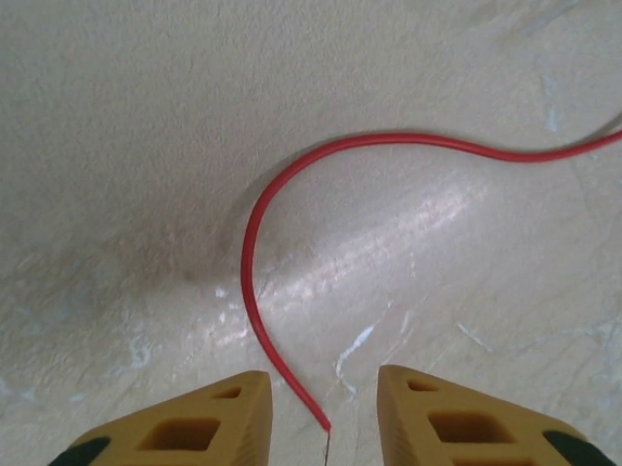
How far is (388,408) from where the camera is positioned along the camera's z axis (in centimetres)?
7.4

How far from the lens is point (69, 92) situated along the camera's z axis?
4.01 inches

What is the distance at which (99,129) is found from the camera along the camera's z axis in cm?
10.6

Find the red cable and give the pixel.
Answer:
(409,137)

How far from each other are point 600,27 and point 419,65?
0.066 metres

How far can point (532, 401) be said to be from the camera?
0.568ft

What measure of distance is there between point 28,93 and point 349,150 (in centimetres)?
8.2

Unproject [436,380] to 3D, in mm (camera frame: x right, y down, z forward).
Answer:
(24, 28, 80)

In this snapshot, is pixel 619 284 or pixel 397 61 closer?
pixel 397 61

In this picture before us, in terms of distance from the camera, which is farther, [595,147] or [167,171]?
[595,147]

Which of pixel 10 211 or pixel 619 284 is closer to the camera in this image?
pixel 10 211

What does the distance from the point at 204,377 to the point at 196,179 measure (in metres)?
0.062

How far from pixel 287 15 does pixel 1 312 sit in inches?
4.26

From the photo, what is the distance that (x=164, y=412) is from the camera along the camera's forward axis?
0.072 meters

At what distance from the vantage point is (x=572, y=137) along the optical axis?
14.2cm

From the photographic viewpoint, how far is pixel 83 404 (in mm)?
124

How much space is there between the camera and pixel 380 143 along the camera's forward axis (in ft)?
0.409

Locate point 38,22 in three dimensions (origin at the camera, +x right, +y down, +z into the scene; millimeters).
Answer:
(-63, -48, 97)
